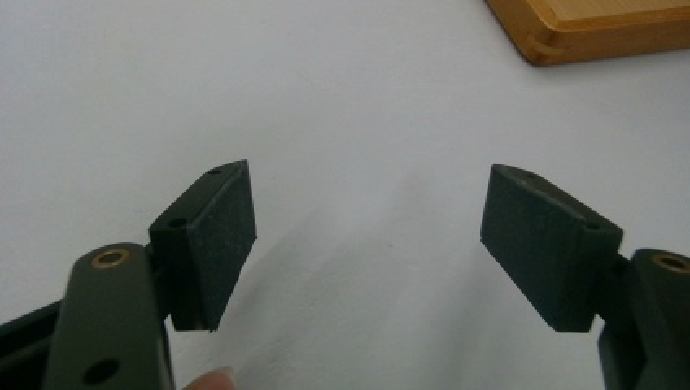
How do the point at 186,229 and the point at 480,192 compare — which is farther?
the point at 480,192

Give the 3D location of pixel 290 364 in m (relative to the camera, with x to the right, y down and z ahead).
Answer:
(-0.017, 0.052, 0.109)

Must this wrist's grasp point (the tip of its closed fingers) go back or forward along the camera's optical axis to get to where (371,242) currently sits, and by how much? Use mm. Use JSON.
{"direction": "forward", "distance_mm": 22}

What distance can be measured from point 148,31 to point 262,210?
0.391ft

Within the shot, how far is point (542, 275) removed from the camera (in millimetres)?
81

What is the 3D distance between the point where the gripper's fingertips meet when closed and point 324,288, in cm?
4.0

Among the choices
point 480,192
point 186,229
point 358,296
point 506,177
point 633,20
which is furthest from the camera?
point 633,20

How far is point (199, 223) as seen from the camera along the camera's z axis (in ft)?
0.233

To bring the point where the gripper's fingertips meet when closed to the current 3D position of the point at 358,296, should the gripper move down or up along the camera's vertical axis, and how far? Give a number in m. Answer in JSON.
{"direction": "down", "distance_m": 0.039}

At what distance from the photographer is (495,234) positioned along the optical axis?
0.329 feet

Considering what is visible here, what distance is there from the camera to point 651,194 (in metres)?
0.147

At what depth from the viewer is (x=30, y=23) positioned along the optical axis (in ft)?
0.571

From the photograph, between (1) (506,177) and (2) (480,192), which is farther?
(2) (480,192)

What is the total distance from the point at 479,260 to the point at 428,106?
7.4cm

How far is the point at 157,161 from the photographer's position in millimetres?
141

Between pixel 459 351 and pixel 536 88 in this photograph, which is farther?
pixel 536 88

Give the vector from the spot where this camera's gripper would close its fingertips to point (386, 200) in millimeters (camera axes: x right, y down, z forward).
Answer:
(11, 7, 30)

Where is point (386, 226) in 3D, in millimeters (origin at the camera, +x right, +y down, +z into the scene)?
(15, 12, 133)

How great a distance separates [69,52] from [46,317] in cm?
16.0

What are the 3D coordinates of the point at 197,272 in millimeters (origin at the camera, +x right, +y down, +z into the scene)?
(-30, 15, 71)

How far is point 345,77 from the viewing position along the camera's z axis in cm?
16.9

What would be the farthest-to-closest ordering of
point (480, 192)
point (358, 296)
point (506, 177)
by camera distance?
point (480, 192) → point (358, 296) → point (506, 177)

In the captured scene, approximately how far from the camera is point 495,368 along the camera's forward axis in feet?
0.366

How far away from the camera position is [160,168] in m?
0.139

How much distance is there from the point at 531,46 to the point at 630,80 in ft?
0.186

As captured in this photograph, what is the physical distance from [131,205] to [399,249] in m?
0.101

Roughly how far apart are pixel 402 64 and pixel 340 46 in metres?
0.033
